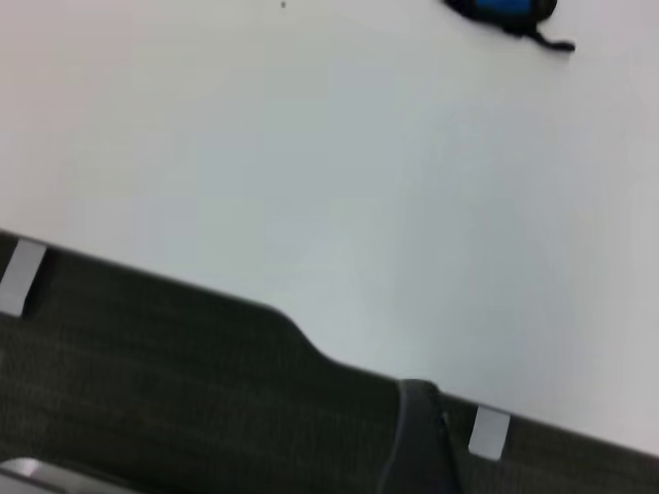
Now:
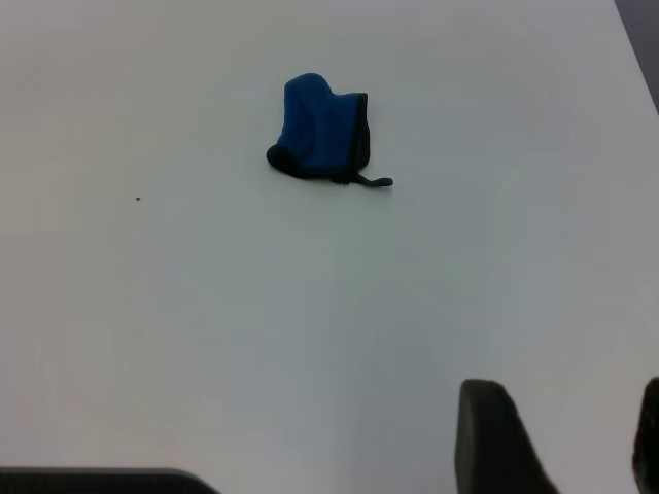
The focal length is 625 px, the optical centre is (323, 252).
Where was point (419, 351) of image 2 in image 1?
[550, 248]
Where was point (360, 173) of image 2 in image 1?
[540, 27]
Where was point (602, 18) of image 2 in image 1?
out of view
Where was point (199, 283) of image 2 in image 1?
[331, 119]
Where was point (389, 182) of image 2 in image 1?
[572, 46]
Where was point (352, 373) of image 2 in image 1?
[471, 253]
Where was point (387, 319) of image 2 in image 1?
[524, 206]
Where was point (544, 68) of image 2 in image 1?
out of view
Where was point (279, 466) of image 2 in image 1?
[375, 326]
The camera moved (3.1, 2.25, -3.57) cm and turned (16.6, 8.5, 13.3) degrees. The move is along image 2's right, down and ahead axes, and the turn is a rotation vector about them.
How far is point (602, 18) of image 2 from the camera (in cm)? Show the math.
Match in image 1: out of view, so can't triangulate
Depth ≈ 72.1 cm
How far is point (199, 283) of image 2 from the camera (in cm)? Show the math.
Match in image 1: (331, 119)
Lens distortion: small
Without the rotation = (331, 119) rotated by (-16.6, -8.5, -13.3) degrees = (229, 313)
Shift in x = 229 - 199 = 30 px
Pixels from centre = 229 - 323 = -94 px
Depth = (focal length × move right - pixels from centre × move ahead) / shift = (625 × 3.1 - (-94) × (-3.57)) / 30 = (1937.5 - 335.58) / 30 = 1601.92 / 30 = 53.4 cm
